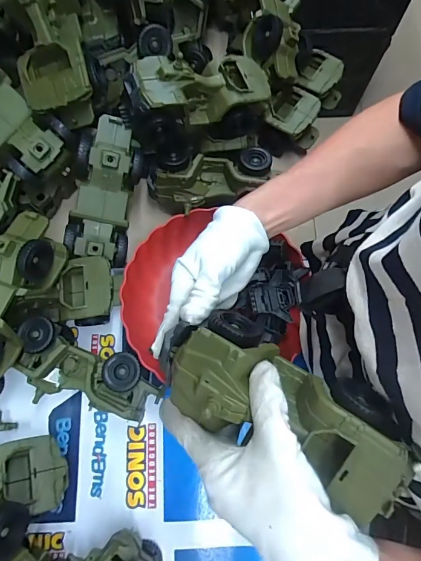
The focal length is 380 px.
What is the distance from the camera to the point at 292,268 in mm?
503

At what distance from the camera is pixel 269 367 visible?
0.281 m

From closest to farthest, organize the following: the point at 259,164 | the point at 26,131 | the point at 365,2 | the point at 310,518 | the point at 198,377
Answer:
the point at 310,518
the point at 198,377
the point at 26,131
the point at 259,164
the point at 365,2

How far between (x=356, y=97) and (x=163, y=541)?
4.770 ft

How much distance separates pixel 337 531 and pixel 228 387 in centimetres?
10.9

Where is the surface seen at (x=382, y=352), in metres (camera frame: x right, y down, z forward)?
(0.123, 0.052, 0.268)

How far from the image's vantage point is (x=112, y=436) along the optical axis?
0.482 meters

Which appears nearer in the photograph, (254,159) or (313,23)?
(254,159)

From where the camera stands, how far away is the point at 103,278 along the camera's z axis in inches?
18.44

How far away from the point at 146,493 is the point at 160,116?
45.7cm

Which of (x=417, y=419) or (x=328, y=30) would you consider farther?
(x=328, y=30)

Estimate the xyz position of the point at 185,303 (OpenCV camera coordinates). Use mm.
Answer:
(-22, 20, 329)

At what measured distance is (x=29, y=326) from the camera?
0.442 m

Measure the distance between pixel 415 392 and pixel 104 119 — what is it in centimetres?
44.0

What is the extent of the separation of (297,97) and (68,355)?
1.581 ft

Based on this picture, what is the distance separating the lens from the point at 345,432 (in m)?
0.249

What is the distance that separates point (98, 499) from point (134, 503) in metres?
0.044

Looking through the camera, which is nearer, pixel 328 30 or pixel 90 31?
pixel 90 31

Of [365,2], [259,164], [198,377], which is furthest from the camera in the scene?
[365,2]

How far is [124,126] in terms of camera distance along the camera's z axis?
18.71 inches

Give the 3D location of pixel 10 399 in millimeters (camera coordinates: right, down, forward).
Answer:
(-265, 158, 498)

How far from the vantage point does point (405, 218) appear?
0.316 m

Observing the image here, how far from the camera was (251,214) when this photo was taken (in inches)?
13.52
